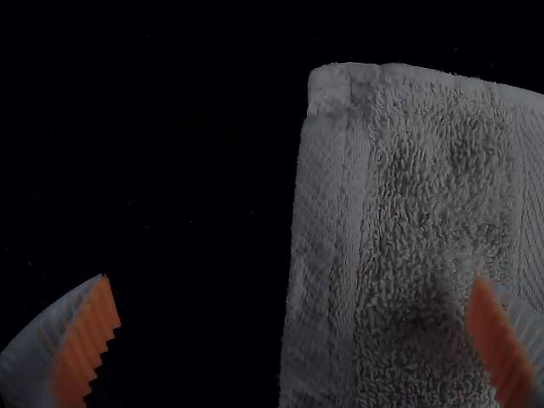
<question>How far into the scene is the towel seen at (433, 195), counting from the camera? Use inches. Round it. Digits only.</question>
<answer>5</answer>
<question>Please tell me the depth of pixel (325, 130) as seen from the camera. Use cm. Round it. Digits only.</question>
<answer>13</answer>
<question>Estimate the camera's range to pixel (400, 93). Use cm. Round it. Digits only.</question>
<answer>13</answer>
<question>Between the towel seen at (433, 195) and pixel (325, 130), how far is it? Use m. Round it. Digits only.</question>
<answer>0.04</answer>
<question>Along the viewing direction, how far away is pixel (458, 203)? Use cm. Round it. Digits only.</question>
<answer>13</answer>
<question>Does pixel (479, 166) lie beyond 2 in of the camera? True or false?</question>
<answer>true</answer>
